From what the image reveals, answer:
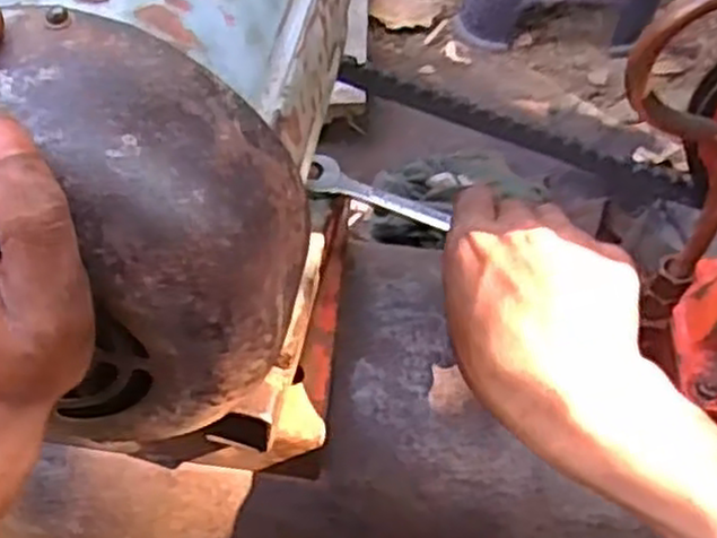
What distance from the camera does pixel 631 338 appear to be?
36.7cm

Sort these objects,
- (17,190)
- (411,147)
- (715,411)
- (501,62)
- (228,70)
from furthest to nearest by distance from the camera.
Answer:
(501,62) → (411,147) → (715,411) → (228,70) → (17,190)

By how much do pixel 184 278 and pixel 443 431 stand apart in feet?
0.788

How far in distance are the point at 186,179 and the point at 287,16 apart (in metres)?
0.108

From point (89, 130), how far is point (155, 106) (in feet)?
0.073

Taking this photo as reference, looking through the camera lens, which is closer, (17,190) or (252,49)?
(17,190)

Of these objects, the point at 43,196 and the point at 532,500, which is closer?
the point at 43,196

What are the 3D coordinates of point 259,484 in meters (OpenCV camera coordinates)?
(-0.054, 0.116, 0.449)

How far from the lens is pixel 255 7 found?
315 millimetres

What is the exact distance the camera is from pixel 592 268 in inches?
14.87

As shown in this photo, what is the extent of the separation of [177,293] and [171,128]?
0.049 metres

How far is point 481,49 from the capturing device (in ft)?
3.524

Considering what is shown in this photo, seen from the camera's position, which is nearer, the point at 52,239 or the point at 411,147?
the point at 52,239

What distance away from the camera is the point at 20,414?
0.810 feet

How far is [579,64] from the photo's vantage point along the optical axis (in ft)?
3.577

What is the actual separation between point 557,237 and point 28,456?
23.9 centimetres

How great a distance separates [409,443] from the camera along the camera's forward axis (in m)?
0.451

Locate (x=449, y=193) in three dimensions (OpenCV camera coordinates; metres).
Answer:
(0.083, -0.070, 0.844)

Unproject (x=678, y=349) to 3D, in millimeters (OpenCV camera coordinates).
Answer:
(156, 42, 453)

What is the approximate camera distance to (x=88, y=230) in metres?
0.235

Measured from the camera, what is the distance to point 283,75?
30.9 cm

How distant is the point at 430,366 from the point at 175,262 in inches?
9.52

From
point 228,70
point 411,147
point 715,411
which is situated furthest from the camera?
point 411,147
